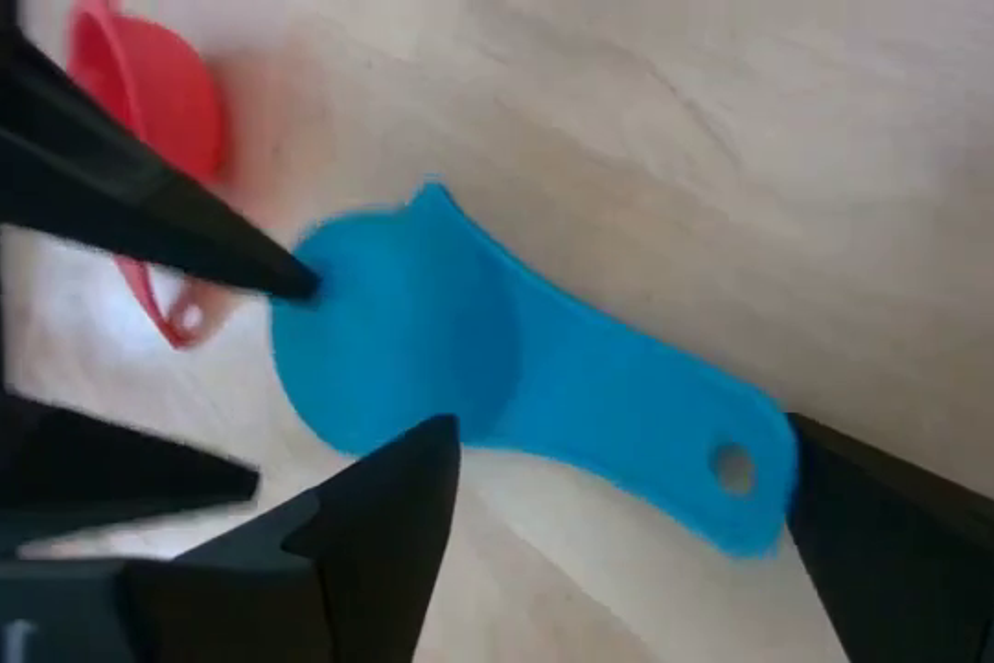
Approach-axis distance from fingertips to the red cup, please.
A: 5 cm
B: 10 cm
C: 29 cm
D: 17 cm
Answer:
B
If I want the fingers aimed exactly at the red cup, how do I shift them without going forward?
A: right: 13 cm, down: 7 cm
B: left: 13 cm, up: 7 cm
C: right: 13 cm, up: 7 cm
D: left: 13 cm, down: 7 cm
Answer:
B
